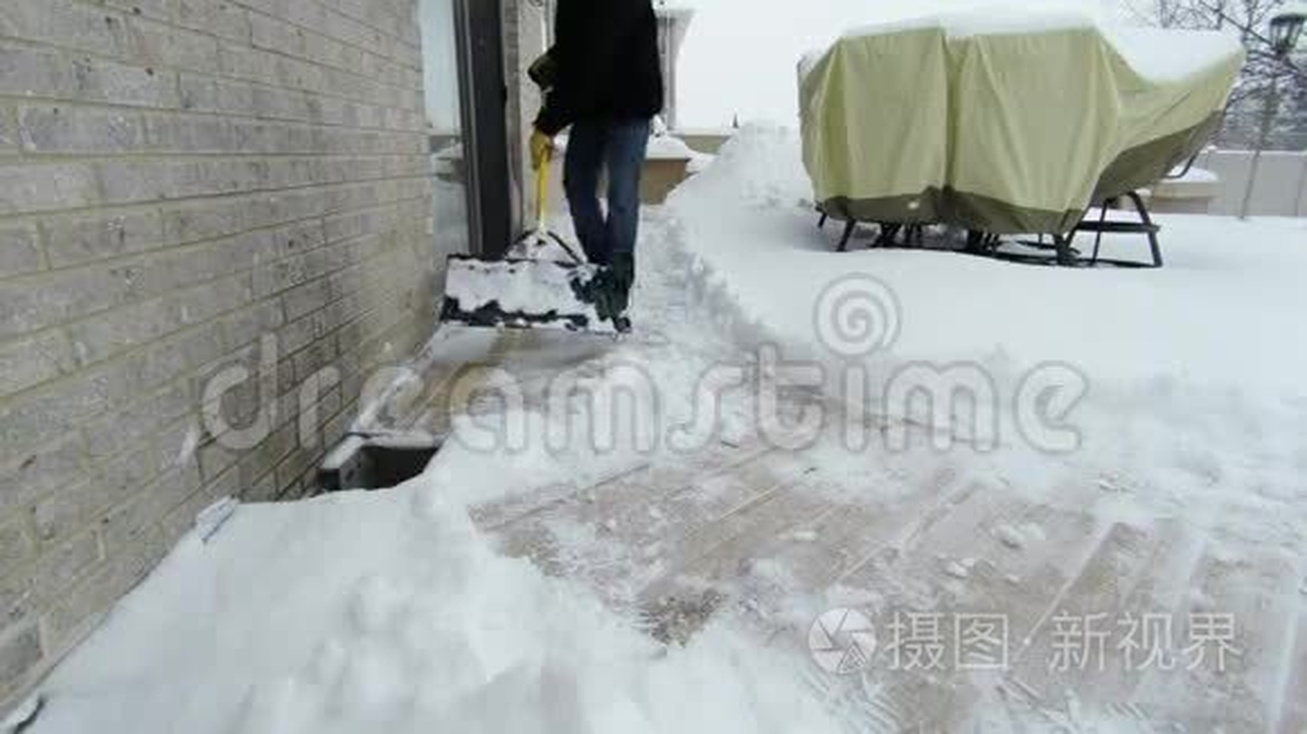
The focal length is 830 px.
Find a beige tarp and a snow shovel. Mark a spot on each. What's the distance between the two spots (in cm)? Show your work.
Beige tarp: at (1003, 122), depth ~ 377.0 cm
Snow shovel: at (530, 284), depth ~ 306.5 cm
Gap across the image ~ 219.7 cm
Depth gap = 377.0 - 306.5 = 70.5 cm
Straight-line distance = sqrt(gap across the image**2 + depth gap**2) = sqrt(219.7**2 + 70.5**2) = 230.7 cm
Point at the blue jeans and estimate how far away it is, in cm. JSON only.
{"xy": [623, 183], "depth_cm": 323.6}
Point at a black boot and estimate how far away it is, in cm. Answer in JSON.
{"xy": [616, 291], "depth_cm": 313.0}
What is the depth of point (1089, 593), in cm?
177.1
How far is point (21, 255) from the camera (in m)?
1.431
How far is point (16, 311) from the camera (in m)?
1.430
